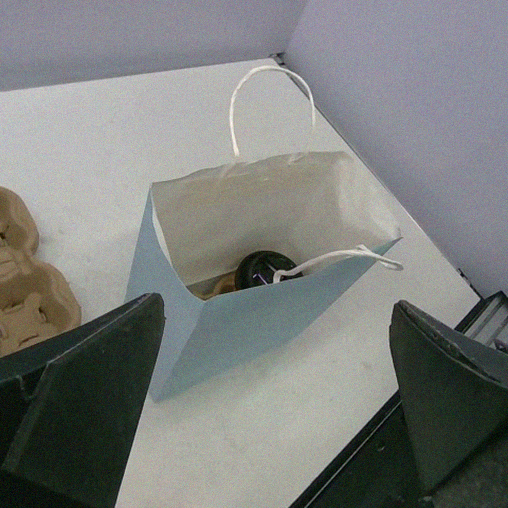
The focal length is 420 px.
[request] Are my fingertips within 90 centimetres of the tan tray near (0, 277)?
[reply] Yes.
